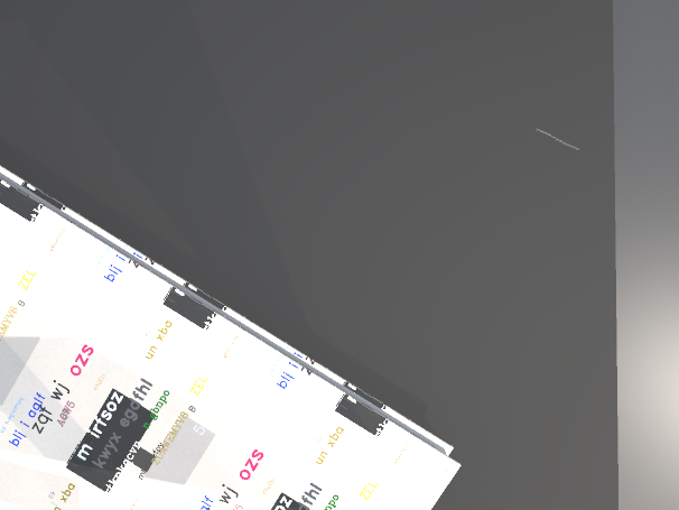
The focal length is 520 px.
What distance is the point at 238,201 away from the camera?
14.1 cm

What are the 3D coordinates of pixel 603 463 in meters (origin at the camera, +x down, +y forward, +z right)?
(0.058, 0.142, 0.073)

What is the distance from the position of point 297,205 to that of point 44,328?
2.88 inches

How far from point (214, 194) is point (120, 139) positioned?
1.16 inches

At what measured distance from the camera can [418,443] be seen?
5.17 inches

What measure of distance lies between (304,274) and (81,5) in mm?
93

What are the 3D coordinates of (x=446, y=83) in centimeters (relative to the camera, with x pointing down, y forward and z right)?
(-4.5, 13.7, 2.8)

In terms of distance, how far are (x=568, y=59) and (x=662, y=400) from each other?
0.316 ft

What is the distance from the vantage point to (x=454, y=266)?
14.0 cm

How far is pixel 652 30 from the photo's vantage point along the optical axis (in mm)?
137

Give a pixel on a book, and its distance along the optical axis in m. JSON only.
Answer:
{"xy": [138, 408], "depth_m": 0.133}

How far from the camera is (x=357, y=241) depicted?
0.461 feet

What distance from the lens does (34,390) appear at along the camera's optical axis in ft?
0.440

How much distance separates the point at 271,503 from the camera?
134mm

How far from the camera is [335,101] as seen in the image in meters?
0.139
